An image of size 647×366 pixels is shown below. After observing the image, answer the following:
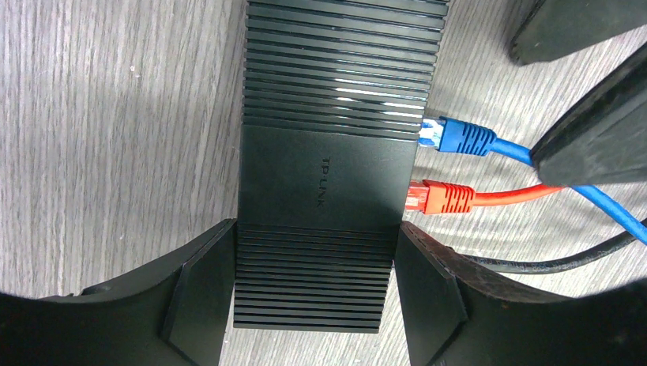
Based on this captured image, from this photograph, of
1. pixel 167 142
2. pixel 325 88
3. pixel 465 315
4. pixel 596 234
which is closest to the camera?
pixel 465 315

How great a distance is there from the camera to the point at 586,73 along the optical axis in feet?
0.54

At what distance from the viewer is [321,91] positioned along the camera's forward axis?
118 millimetres

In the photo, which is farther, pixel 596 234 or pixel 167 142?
pixel 596 234

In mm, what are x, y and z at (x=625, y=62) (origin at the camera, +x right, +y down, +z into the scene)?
(72, -29, 82)

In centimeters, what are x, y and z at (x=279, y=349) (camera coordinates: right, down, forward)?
(-2.5, 9.3, 19.1)

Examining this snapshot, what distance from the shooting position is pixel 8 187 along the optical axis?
13.6cm

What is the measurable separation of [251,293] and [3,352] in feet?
0.34

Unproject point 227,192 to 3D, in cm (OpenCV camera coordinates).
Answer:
(-4.3, 0.4, 15.3)

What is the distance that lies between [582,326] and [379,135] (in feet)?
0.29

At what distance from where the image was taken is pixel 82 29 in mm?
122

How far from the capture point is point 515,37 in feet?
0.48

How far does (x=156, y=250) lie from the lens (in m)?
0.16

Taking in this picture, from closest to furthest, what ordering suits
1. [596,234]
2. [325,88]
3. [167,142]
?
[325,88]
[167,142]
[596,234]

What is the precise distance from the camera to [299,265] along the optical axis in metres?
0.14

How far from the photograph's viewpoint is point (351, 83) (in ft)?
0.39

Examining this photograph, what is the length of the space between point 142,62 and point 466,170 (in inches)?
5.98

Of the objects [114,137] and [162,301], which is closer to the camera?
[162,301]

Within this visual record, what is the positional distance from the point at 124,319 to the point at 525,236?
200 mm

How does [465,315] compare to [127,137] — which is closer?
[465,315]

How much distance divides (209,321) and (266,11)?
0.10 metres

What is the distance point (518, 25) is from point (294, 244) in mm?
136

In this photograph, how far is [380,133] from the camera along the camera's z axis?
125 mm
